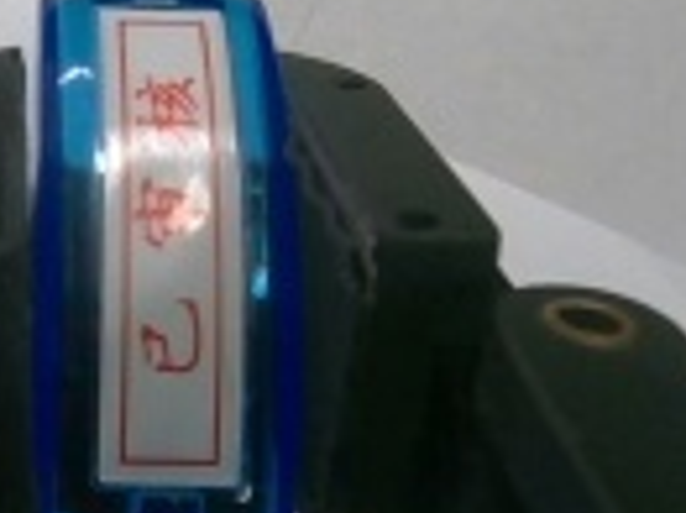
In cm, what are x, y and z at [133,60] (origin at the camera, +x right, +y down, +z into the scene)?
(-1.6, -1.5, 8.4)

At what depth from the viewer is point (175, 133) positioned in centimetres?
8.2

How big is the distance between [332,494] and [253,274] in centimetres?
1.8

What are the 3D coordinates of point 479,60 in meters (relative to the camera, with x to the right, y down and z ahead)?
(0.018, -0.028, 0.169)

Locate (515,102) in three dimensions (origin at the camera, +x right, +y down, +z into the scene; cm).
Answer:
(2.3, -2.2, 16.9)

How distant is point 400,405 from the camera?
0.282 ft

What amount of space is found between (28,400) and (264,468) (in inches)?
0.74

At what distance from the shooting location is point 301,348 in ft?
0.292

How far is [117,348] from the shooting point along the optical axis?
0.081 m

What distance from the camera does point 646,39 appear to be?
18.2 centimetres

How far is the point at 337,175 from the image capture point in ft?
0.294

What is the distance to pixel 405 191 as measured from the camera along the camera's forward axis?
89 millimetres

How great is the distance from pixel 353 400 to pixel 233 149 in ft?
0.066

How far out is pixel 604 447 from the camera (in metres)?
0.070

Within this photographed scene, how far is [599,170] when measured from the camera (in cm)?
17.0
